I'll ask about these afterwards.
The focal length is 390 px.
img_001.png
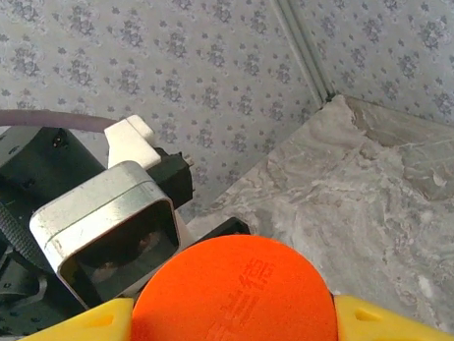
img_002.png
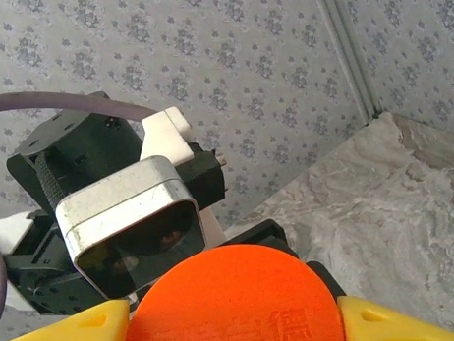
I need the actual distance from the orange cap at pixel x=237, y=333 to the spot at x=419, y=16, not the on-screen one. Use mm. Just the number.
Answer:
685
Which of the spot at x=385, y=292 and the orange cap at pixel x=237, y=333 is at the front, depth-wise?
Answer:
orange cap at pixel x=237, y=333
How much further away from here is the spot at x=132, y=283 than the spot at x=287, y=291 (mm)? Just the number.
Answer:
53
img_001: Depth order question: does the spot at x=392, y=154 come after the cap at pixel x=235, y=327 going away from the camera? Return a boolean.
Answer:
True
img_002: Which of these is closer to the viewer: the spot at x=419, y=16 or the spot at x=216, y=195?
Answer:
spot at x=216, y=195
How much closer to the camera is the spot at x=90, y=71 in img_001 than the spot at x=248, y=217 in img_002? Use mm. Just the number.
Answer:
128
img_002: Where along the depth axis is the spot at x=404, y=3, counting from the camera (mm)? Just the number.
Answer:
631
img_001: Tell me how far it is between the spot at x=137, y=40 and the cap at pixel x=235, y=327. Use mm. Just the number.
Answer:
702
